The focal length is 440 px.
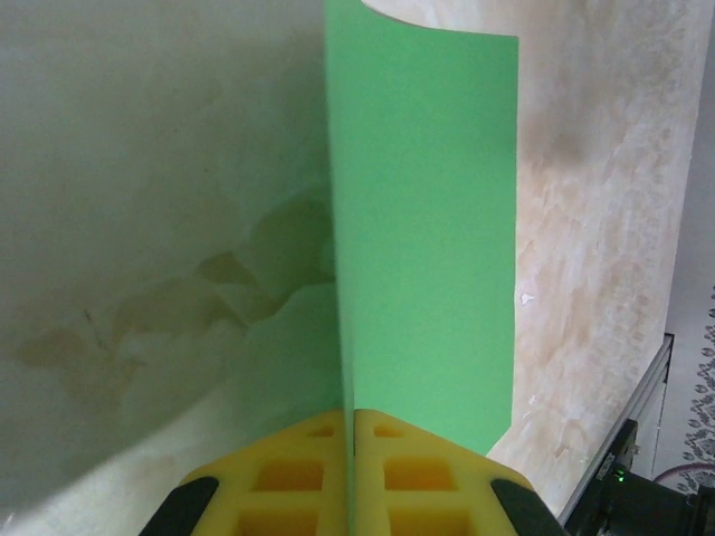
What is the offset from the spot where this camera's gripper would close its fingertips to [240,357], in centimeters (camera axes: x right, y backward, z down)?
(-2.8, -1.6, -1.3)

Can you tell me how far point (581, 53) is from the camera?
23.0 cm

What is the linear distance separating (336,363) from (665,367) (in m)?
0.66

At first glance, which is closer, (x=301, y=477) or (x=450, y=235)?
(x=301, y=477)

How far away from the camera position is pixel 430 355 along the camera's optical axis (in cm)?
17.3

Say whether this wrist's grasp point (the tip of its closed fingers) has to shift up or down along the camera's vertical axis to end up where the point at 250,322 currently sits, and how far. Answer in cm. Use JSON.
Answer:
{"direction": "up", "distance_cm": 2.2}

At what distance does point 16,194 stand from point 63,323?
24mm

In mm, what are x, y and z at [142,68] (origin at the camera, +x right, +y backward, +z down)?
(-40, -83, -39)

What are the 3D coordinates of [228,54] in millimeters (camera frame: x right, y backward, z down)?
(-26, -94, -47)

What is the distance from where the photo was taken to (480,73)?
6.52 inches

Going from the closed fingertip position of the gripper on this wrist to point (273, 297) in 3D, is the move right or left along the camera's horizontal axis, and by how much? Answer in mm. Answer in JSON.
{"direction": "left", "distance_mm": 21}

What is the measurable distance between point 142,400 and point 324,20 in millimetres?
100

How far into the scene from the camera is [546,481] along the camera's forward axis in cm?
31.0

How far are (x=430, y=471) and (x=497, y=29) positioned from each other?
0.543 ft

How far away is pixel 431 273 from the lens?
163 mm

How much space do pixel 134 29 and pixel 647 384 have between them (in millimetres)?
636

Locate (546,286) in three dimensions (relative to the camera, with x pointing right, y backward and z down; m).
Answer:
(0.111, -0.248, 0.008)

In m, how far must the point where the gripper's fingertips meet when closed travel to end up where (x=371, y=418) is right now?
0.01

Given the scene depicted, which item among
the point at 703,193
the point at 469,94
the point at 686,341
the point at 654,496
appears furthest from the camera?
the point at 686,341

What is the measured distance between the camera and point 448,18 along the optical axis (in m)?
0.15

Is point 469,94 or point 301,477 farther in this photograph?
point 469,94

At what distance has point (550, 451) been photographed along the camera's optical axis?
304mm

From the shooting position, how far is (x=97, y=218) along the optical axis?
3.21 inches

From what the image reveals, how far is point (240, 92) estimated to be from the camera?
0.321ft

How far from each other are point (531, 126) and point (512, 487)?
0.595 ft

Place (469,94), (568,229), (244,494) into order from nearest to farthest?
1. (244,494)
2. (469,94)
3. (568,229)

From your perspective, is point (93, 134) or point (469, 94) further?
point (469, 94)
